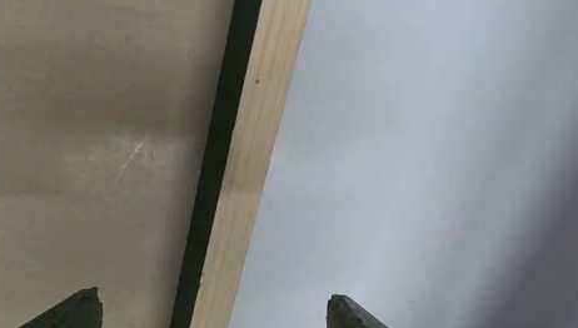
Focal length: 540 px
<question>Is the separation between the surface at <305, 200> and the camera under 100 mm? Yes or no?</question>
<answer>No</answer>
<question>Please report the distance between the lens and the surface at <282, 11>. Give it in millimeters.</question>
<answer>Around 169 mm</answer>
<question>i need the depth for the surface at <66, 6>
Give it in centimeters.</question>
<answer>Around 14.7 cm</answer>
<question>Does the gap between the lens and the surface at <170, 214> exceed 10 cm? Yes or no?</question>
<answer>Yes</answer>
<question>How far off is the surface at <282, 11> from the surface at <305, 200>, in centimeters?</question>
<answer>Around 7.3 cm</answer>
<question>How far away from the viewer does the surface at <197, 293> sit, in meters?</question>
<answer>Around 0.197 m</answer>
